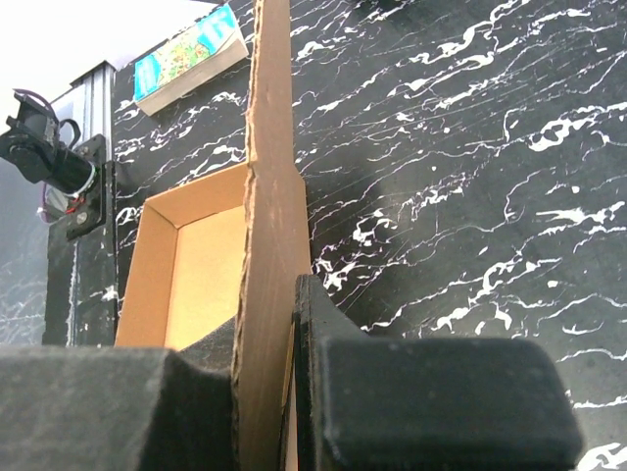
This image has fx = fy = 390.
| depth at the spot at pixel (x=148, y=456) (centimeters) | 3.5 |
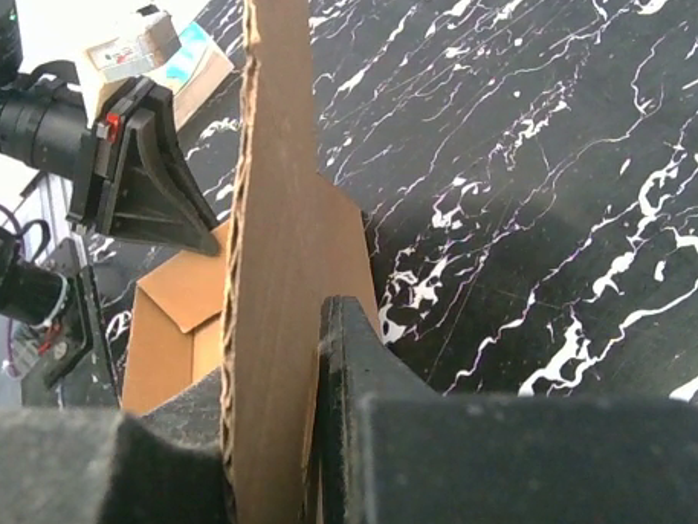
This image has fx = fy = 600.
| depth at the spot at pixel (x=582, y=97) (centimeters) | 37.8 |
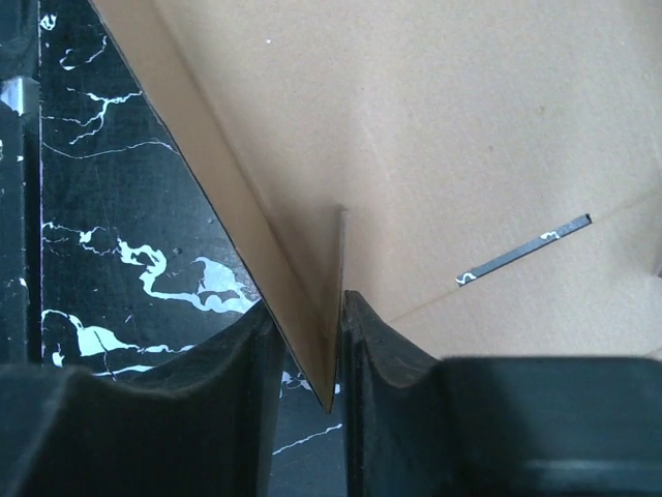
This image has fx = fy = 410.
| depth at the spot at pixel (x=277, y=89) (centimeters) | 16.0 |
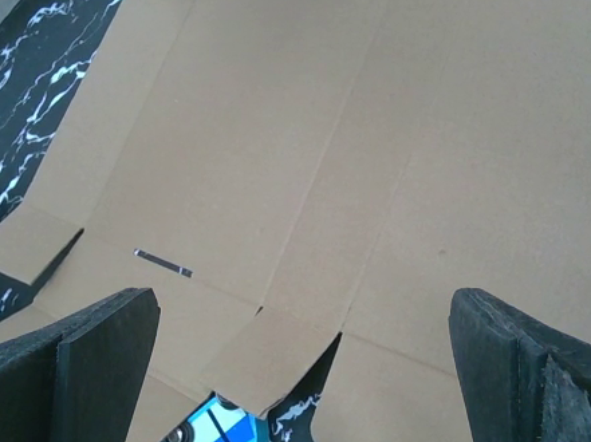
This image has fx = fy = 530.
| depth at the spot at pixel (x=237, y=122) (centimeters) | 37.9 |
